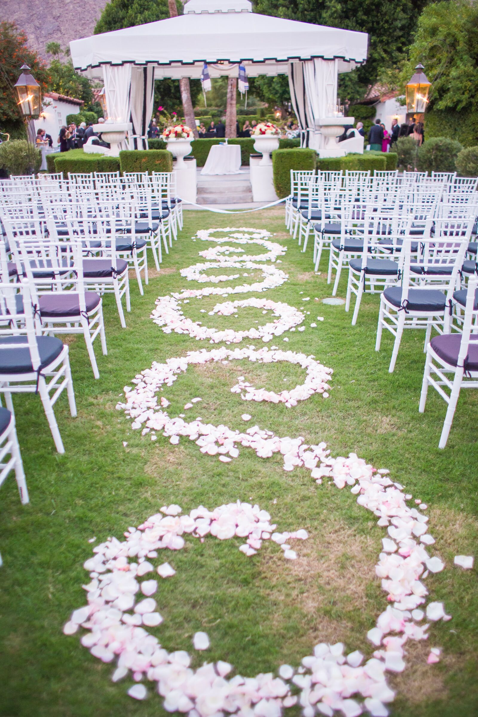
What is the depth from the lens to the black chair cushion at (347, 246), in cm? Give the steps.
Opposite edges: (331, 245), (363, 244)
True size parallel to the image plane: about 35.7 cm
Size in pixels = sqrt((363 - 331)^2 + (245 - 244)^2) = 32 px
Focal length: about 490 px
Distance = focal length * true size / size in pixels = 490 * 35.7 / 32 = 546.7 cm
